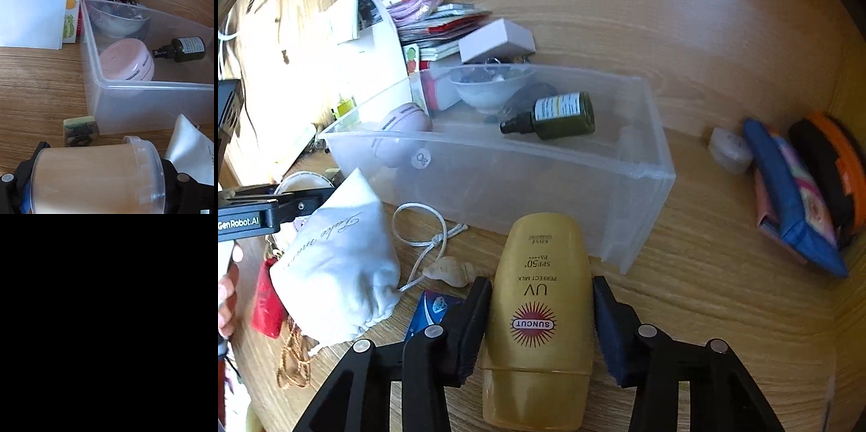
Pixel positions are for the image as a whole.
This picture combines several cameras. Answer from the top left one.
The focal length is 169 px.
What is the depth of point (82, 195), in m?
0.071
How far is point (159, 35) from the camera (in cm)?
24.9
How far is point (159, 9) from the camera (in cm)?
30.4
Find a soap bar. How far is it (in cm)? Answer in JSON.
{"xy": [81, 130], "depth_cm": 12.5}
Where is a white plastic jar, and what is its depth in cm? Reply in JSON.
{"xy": [96, 191], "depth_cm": 7.1}
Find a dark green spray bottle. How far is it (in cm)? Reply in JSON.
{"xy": [184, 50], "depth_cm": 22.7}
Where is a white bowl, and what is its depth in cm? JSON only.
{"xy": [118, 20], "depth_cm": 22.4}
